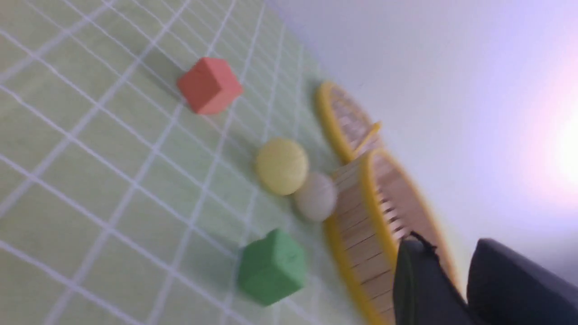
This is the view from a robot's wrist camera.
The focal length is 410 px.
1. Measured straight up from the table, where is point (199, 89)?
Its height is 1.5cm.
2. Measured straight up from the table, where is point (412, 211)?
Its height is 4.6cm.
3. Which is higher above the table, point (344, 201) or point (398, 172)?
It's point (398, 172).
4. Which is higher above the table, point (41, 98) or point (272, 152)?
It's point (272, 152).
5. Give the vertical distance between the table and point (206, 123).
It's 0.0cm up.
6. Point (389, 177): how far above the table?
It's 5.0cm up.
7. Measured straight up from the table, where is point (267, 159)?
Its height is 1.9cm.
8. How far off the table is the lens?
It's 18.5cm up.
